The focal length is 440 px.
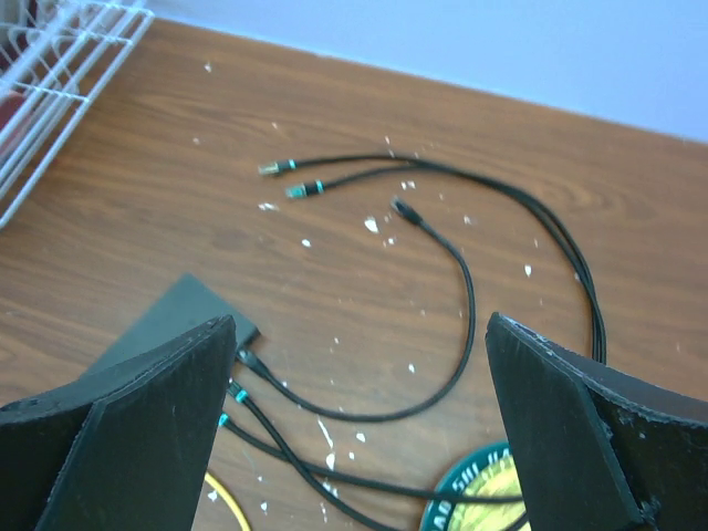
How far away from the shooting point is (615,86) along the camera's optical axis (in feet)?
1.83

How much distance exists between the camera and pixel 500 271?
0.49m

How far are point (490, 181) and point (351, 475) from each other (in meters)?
0.37

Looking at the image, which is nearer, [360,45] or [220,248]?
[220,248]

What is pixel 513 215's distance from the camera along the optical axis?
0.53 m

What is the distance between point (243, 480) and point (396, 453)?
14.2cm

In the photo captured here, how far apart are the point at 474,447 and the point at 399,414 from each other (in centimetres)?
7.6

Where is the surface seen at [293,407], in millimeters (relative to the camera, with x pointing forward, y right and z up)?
(422, -67, -131)

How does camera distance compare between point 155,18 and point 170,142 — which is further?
point 155,18

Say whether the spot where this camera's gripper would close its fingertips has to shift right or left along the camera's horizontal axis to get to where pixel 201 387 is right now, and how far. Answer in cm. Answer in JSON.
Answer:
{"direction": "left", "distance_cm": 4.3}

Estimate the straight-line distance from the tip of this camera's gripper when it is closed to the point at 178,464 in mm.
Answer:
68

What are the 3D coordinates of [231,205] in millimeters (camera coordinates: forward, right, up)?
(520, -157, 80)

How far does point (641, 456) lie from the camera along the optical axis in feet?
0.22

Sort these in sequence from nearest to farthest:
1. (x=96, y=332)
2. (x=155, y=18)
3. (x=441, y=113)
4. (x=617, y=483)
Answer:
1. (x=617, y=483)
2. (x=96, y=332)
3. (x=441, y=113)
4. (x=155, y=18)

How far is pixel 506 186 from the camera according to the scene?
54.0 centimetres

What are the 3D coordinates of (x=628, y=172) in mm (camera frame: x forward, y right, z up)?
(565, 349, 132)

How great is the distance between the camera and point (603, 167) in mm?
566

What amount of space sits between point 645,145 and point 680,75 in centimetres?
9.0

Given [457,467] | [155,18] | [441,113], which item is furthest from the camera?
[155,18]

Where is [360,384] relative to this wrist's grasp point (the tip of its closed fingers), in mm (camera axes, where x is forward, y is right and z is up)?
(284, -1, -94)

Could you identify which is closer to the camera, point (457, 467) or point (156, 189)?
point (457, 467)

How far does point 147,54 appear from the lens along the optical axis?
24.66 inches

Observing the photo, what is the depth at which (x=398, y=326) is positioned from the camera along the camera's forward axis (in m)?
0.46

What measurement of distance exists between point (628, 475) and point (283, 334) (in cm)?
40.4

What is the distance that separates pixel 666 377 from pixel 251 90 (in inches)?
24.18

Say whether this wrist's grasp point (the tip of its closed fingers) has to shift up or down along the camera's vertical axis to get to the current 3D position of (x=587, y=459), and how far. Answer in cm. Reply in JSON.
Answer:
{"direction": "down", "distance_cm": 1.8}

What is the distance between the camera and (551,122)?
1.957 feet
